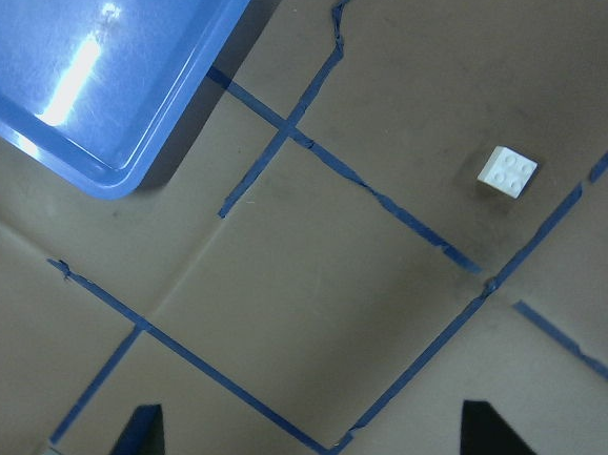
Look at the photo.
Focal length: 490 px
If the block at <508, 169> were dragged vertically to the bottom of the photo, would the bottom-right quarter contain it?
Yes.
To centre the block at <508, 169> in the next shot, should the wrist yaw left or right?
Right.
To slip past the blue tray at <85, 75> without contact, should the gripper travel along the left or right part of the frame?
Right.
